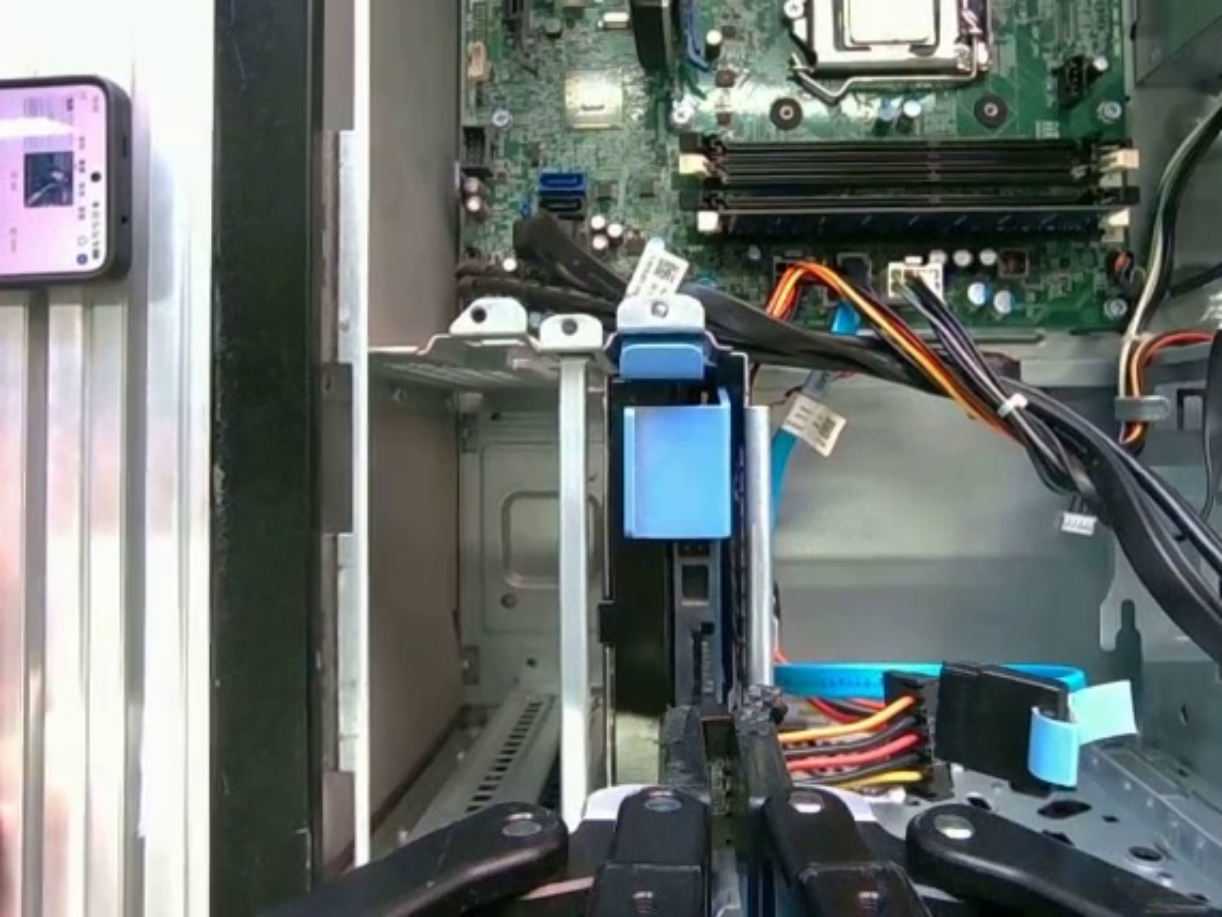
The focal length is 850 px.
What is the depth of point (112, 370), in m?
0.33
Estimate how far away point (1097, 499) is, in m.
0.24
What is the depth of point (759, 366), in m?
0.26
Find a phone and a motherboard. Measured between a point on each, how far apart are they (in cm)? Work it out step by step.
Phone: at (48, 180), depth ≈ 32.0 cm
Motherboard: at (902, 84), depth ≈ 31.0 cm
Offset across the image ≈ 32.6 cm
Depth offset = 32.0 − 31.0 = 1.0 cm
Total distance = √(offset across the image² + depth offset²) = √(32.6² + 1.0²) = 32.6 cm
